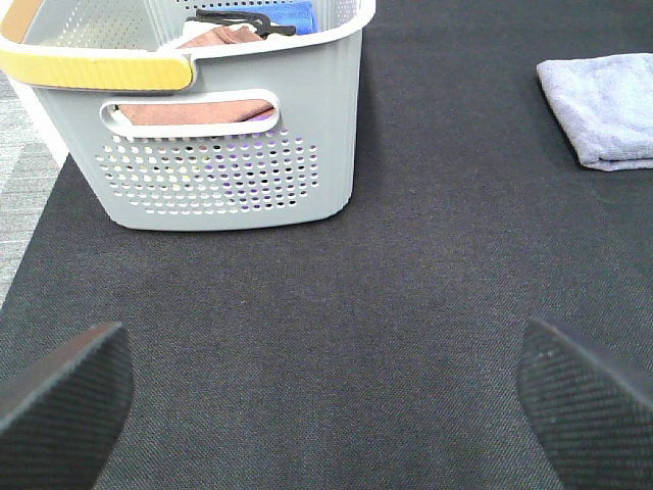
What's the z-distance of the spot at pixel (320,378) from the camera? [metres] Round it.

0.36 meters

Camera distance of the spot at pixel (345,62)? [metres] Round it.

0.32 meters

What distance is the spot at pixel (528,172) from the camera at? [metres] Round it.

0.48 meters

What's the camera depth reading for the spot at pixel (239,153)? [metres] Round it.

0.37 meters

